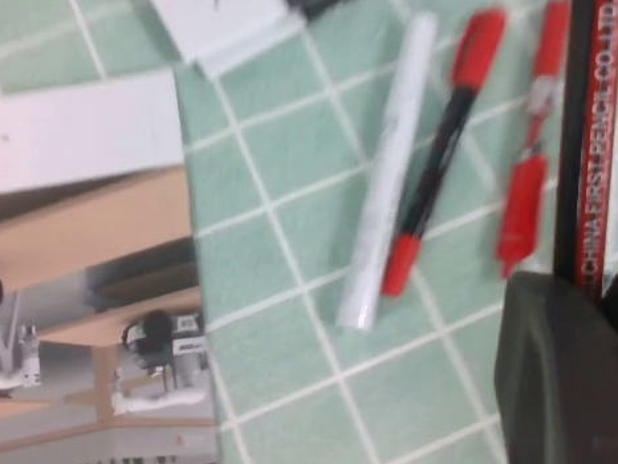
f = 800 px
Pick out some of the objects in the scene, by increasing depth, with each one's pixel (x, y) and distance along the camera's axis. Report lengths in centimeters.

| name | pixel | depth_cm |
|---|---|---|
| white marker pen | [358, 308] | 33.7 |
| red pen | [478, 48] | 37.2 |

